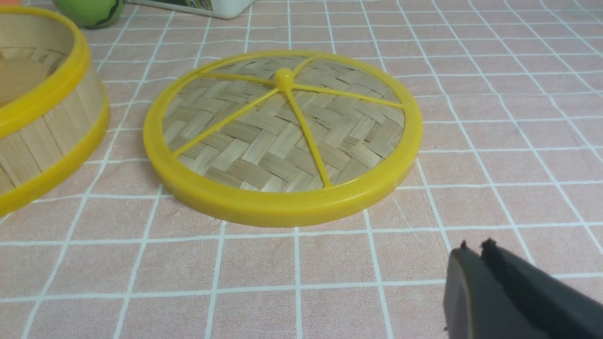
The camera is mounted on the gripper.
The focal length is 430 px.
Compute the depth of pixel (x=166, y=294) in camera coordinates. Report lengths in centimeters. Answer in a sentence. The camera is separated from pixel (x=166, y=294) by 25 centimeters.
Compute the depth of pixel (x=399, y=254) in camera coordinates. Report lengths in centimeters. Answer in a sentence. The camera is separated from pixel (x=399, y=254) by 27 centimeters.
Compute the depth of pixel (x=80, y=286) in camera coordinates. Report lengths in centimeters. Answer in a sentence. The camera is separated from pixel (x=80, y=286) by 26 centimeters.
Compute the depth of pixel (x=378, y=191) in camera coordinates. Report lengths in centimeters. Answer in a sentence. The camera is separated from pixel (x=378, y=191) by 30 centimeters.
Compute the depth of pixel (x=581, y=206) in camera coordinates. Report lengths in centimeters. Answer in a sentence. The camera is separated from pixel (x=581, y=206) by 30 centimeters.
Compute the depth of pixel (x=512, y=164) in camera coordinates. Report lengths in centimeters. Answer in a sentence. The camera is separated from pixel (x=512, y=164) by 34 centimeters.
